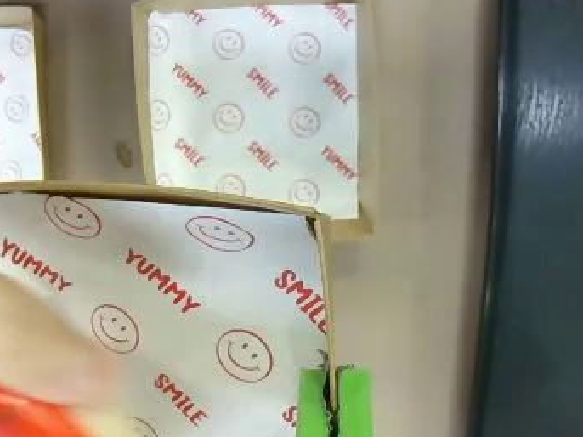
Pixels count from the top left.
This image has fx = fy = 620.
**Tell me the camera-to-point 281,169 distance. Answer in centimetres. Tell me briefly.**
Point 281,169 sits 37.2 cm from the camera.

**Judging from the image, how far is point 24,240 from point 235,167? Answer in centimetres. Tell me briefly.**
The Euclidean distance from point 24,240 to point 235,167 measures 22.5 cm.

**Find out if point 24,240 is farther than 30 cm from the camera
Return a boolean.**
false

